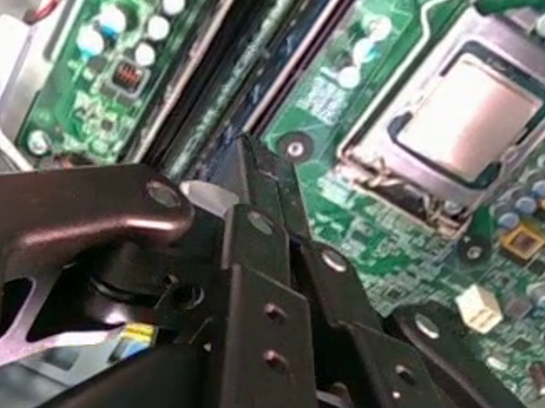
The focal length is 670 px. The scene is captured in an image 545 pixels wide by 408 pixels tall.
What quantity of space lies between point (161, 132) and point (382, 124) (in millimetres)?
69

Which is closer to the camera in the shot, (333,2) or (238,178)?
(238,178)

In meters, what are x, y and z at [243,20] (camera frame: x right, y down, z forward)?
(-0.009, -0.053, 0.192)

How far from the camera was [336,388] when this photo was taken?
101 millimetres

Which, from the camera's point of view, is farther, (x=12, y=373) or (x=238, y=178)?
(x=12, y=373)

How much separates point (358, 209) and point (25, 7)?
12.8 centimetres

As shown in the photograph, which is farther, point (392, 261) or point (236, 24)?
point (392, 261)

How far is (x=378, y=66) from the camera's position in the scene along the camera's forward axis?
205 mm

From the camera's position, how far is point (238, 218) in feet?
0.405

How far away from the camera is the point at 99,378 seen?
0.256ft

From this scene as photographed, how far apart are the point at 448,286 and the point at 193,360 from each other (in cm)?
17.7

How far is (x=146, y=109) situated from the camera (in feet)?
0.672

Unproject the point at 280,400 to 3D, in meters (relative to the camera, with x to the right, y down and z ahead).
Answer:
(0.001, 0.023, 0.079)

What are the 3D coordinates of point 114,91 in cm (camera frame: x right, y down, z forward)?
(-5.0, -3.6, 20.6)

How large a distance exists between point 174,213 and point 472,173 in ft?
0.420

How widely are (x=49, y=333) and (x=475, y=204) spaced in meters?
0.160

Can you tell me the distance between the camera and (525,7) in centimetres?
19.4

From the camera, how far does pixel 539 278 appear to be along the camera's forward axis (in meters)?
0.245

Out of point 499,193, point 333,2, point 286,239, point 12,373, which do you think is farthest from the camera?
point 12,373

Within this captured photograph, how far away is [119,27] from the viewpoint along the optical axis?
190 millimetres

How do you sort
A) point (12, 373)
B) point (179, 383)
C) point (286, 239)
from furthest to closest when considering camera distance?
point (12, 373) > point (286, 239) > point (179, 383)

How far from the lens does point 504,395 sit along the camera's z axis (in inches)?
4.60

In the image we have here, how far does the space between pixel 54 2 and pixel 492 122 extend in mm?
139
